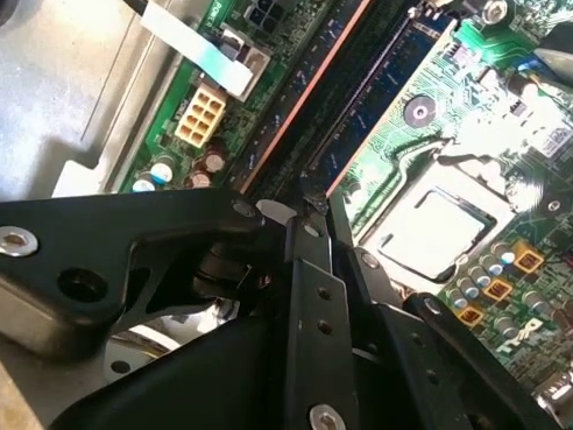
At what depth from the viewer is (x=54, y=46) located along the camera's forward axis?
0.167 m

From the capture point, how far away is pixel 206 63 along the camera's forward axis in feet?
0.452

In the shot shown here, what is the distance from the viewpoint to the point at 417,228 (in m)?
0.188

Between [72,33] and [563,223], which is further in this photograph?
[563,223]

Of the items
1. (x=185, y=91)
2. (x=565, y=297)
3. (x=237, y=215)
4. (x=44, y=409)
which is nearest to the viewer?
(x=44, y=409)

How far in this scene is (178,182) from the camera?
0.171 metres

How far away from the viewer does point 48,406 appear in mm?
61

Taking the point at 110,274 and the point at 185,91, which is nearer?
the point at 110,274

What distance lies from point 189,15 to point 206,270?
9.6 centimetres

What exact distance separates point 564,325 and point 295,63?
18.8 cm

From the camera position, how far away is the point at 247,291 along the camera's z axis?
11.1 cm

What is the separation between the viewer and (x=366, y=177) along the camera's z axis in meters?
0.180

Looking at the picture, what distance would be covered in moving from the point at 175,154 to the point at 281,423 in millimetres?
124

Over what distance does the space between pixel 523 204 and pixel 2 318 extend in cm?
18.8

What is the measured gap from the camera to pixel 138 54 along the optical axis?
0.168 meters

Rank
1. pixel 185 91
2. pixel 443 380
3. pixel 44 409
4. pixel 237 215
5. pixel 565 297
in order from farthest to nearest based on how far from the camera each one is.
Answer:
pixel 565 297
pixel 185 91
pixel 237 215
pixel 443 380
pixel 44 409

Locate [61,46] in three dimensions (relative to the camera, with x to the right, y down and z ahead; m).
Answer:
(-0.081, -0.061, 0.167)

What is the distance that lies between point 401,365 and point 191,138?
0.106 m

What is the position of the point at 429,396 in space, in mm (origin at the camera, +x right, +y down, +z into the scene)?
(24, 31, 76)

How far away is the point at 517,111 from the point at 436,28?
58 millimetres

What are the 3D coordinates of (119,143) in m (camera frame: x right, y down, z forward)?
(-0.065, -0.027, 0.180)

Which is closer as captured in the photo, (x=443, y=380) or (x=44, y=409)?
(x=44, y=409)

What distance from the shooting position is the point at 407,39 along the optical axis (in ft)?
0.466
